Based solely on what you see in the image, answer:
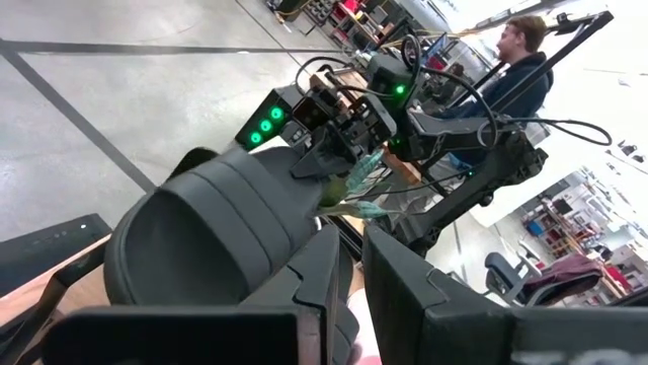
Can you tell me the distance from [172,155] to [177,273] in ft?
5.875

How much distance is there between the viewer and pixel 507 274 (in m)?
3.146

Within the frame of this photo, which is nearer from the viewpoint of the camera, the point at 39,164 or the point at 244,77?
the point at 39,164

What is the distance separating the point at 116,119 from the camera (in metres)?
1.709

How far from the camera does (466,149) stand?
56.3 centimetres

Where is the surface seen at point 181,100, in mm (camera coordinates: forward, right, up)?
(2202, -973, 570)

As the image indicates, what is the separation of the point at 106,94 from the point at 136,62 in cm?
50.0

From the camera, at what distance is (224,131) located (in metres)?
2.304

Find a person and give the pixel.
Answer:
(518, 63)

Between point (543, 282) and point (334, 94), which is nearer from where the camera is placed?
point (334, 94)

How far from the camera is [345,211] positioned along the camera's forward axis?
51.3 centimetres

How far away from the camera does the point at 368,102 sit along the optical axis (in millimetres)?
432

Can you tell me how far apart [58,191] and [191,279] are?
1433mm

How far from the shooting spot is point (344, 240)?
770 millimetres

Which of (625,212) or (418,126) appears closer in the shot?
(418,126)

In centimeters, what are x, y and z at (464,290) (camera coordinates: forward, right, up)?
(6.5, 2.7, -2.1)

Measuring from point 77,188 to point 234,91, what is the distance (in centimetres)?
169.6

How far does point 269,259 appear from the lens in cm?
23.0
